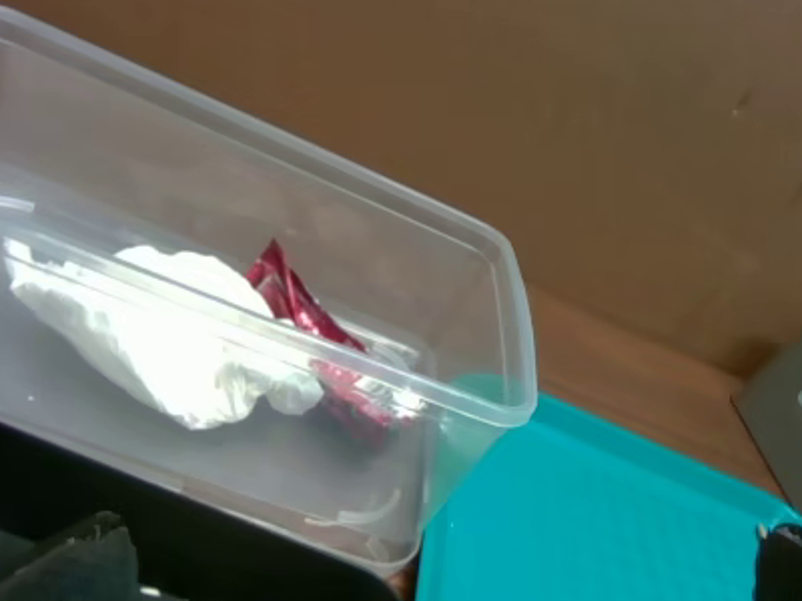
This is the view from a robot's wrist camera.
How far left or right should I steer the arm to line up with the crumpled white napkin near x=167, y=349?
Roughly 12.3 cm left for the crumpled white napkin near x=167, y=349.
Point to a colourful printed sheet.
I can't tell, because I don't see any colourful printed sheet.
